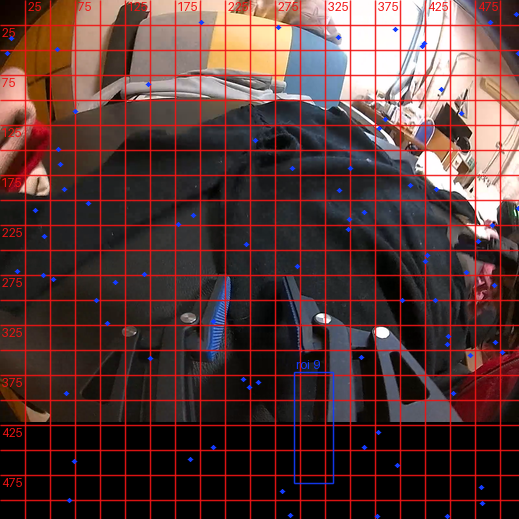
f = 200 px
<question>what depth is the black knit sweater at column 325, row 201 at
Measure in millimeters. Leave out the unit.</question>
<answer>176</answer>
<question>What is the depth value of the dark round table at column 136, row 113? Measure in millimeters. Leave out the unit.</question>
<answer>266</answer>
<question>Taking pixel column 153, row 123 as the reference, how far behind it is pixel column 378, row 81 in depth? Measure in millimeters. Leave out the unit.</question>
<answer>809</answer>
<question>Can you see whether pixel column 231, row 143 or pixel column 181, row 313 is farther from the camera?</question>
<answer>pixel column 231, row 143</answer>
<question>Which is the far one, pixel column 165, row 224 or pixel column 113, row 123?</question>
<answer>pixel column 113, row 123</answer>
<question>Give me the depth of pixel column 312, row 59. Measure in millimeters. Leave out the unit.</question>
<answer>747</answer>
